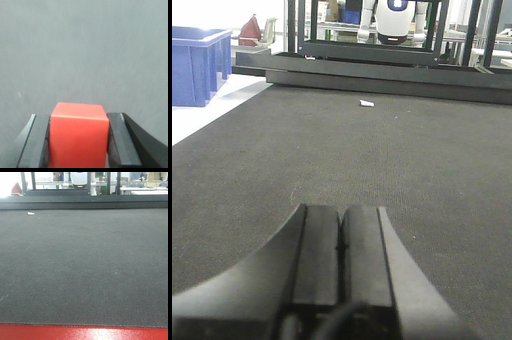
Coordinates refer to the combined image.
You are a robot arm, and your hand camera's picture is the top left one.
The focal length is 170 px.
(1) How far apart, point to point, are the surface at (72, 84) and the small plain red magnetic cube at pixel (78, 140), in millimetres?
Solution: 191mm.
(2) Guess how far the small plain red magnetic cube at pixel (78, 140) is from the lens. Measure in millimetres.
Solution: 99mm.
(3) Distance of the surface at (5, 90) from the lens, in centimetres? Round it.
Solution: 28cm.
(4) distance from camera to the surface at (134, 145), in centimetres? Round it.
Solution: 9cm.
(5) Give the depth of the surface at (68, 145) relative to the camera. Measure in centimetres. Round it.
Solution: 10cm.
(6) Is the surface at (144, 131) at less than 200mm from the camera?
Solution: Yes.
